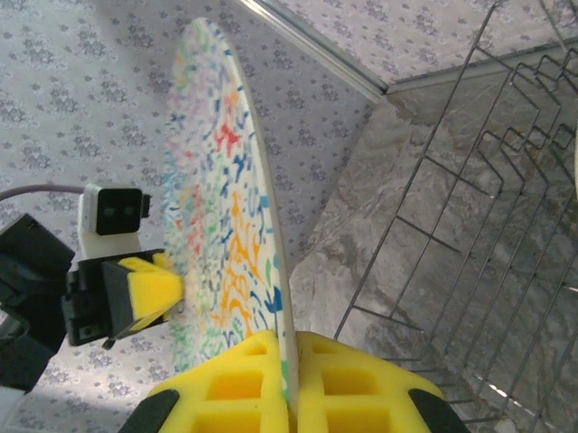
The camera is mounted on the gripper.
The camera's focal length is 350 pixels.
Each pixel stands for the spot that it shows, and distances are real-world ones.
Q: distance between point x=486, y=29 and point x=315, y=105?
377mm
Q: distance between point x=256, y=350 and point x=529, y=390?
355mm
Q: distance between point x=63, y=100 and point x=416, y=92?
661mm
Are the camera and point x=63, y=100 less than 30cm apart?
no
